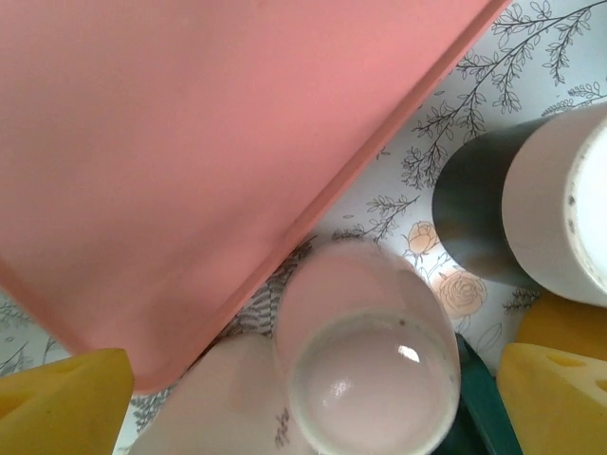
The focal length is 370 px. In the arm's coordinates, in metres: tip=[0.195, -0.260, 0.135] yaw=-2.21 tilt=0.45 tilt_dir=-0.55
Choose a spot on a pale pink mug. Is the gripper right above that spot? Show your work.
Pale pink mug: pixel (372, 384)
Spot straight below the gripper: (316, 339)
Offset right in the picture ~ 0.017 m
Offset up in the picture ~ -0.013 m
Picture right, in the arm's axes = (cos(yaw), sin(yaw)) = (cos(-2.21), sin(-2.21)) = (-0.597, -0.803)
Picture up, in the arm's axes = (-sin(yaw), cos(yaw)) = (0.803, -0.597)
Move = offset right * picture right + offset up * picture up = 0.017 * (-0.597, -0.803) + (-0.013) * (0.803, -0.597) = (-0.021, -0.006) m
New position = tip + move = (0.195, -0.260) + (-0.021, -0.006) = (0.174, -0.266) m
Length of the move = sqrt((-0.021)**2 + (-0.006)**2) = 0.022 m
Lined up (within 0.02 m)? 0.022 >= 0.02, so no
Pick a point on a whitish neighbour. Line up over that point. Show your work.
Whitish neighbour: pixel (213, 403)
Spot straight below the gripper: (316, 339)
Offset right in the picture ~ -0.048 m
Offset up in the picture ~ -0.043 m
Picture right, in the arm's axes = (cos(yaw), sin(yaw)) = (cos(-2.21), sin(-2.21)) = (-0.597, -0.803)
Picture up, in the arm's axes = (-sin(yaw), cos(yaw)) = (0.803, -0.597)
Move = offset right * picture right + offset up * picture up = -0.048 * (-0.597, -0.803) + (-0.043) * (0.803, -0.597) = (-0.006, 0.064) m
New position = tip + move = (0.195, -0.260) + (-0.006, 0.064) = (0.189, -0.196) m
Length of the move = sqrt((-0.006)**2 + 0.064**2) = 0.064 m
Already lined up (within 0.02 m)? 0.064 >= 0.02, so no
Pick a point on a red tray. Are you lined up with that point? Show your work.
Red tray: pixel (189, 142)
Spot straight below the gripper: (316, 339)
Offset right in the picture ~ -0.075 m
Offset up in the picture ~ 0.085 m
Picture right, in the arm's axes = (cos(yaw), sin(yaw)) = (cos(-2.21), sin(-2.21)) = (-0.597, -0.803)
Picture up, in the arm's axes = (-sin(yaw), cos(yaw)) = (0.803, -0.597)
Move = offset right * picture right + offset up * picture up = -0.075 * (-0.597, -0.803) + 0.085 * (0.803, -0.597) = (0.113, 0.009) m
New position = tip + move = (0.195, -0.260) + (0.113, 0.009) = (0.308, -0.251) m
Length of the move = sqrt(0.113**2 + 0.009**2) = 0.113 m
Lined up (within 0.02 m)? 0.113 >= 0.02, so no
